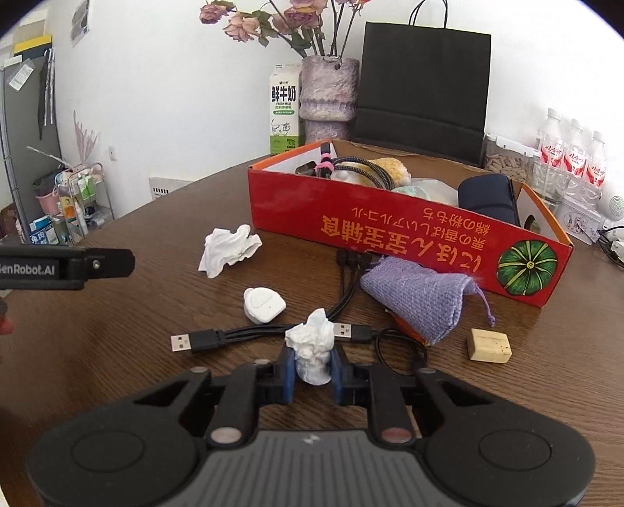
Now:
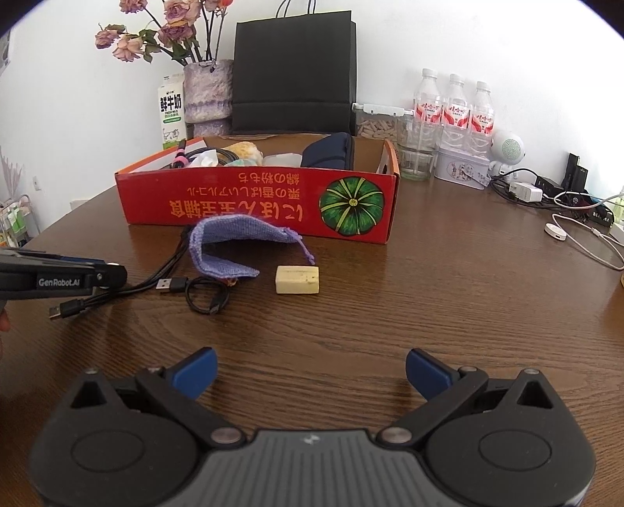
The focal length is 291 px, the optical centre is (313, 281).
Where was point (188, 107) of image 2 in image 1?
[306, 102]
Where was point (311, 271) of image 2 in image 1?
[503, 340]
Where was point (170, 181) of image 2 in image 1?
[328, 193]
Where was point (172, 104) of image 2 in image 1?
[285, 95]
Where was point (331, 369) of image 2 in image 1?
hidden
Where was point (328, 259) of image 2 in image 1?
[501, 321]
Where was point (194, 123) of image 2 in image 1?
[310, 120]
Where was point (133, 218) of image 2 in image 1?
[263, 224]
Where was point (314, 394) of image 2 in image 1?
hidden
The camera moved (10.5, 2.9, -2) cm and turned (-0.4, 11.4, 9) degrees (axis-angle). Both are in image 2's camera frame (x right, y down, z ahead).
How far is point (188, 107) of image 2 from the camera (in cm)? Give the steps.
In image 1: (306, 102)
Lens distortion: too large to triangulate
Estimated depth ≈ 52.8 cm
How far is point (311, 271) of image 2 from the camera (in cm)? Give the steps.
In image 1: (503, 340)
Lens distortion: too large to triangulate
Estimated depth ≈ 21.6 cm
